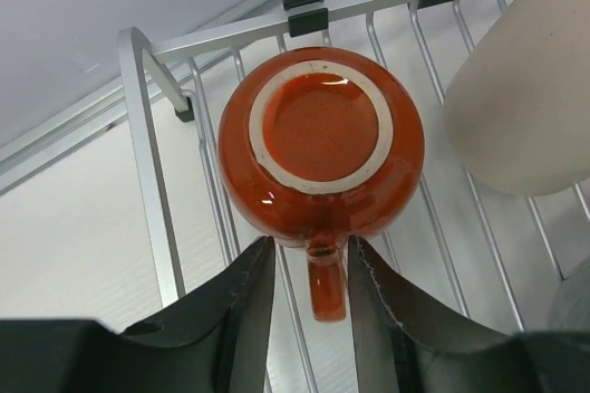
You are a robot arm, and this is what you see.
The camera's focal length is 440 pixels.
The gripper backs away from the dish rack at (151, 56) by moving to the right.
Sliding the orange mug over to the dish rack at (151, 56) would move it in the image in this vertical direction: up.
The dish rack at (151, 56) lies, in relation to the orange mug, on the left side of it in the image.
